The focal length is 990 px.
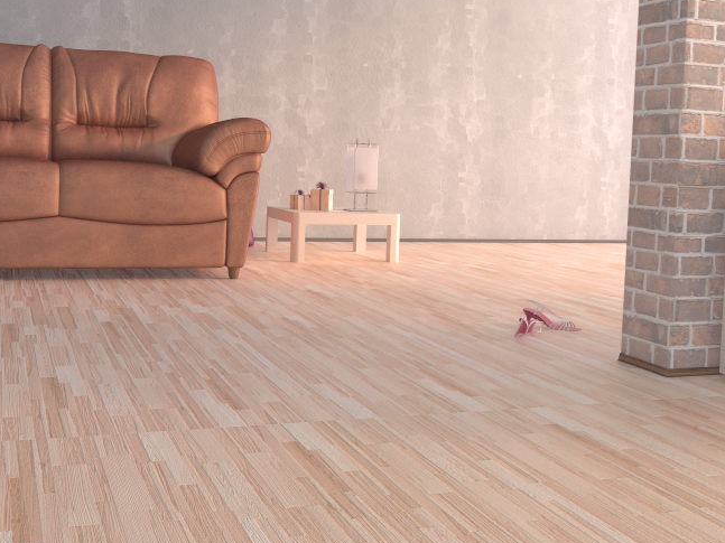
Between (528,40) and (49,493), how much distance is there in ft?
17.5

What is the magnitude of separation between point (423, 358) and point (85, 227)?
1756mm

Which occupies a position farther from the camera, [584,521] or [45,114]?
[45,114]

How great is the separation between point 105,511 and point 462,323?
6.11 ft

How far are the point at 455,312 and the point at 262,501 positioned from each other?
1.93 meters

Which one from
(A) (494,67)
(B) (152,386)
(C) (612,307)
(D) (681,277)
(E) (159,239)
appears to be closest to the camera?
(B) (152,386)

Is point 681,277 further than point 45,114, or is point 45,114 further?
point 45,114

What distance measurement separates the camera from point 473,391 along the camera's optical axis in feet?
7.34

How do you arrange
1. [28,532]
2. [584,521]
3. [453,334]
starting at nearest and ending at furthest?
1. [28,532]
2. [584,521]
3. [453,334]

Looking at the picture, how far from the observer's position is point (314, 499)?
1509 mm

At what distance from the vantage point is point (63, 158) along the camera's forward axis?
4310mm

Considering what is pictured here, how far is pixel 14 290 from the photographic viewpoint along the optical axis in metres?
3.51

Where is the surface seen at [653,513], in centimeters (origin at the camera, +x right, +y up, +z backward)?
(43, -36, -150)

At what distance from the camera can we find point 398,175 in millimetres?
6076

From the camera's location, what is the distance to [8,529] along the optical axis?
4.46 feet

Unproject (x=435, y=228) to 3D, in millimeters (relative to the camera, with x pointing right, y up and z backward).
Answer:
(456, 267, -6205)

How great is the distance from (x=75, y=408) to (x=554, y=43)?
198 inches

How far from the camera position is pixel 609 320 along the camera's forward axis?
3312 mm

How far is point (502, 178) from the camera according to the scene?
632 centimetres

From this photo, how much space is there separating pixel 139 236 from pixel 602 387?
2141 mm

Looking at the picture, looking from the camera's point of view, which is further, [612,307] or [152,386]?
[612,307]

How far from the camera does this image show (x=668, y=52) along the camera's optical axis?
2.43m

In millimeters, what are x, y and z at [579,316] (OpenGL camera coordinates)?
(741, -152, -3387)
